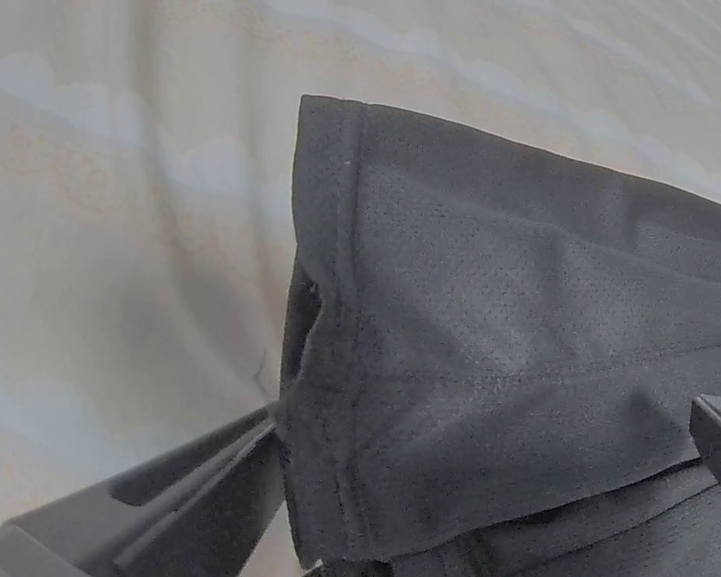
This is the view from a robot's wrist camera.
Distance of point 606,374 from the lens in cm? Format: JSON
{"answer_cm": 11.3}
camera-to-point 610,149 minus camera-to-point 485,255 in cm? Format: JSON
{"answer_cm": 2.3}
i need the depth for point 567,234
(in cm) Format: JSON
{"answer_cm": 12.2}
Let me know the depth of point 271,165. (in cm) Format: JSON
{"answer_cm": 11.0}
Report the depth value at point 619,190. (in cm) Format: JSON
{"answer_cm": 13.2}
I want to know how far point 661,334 is from the camera. (in cm) Format: JSON
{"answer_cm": 12.0}
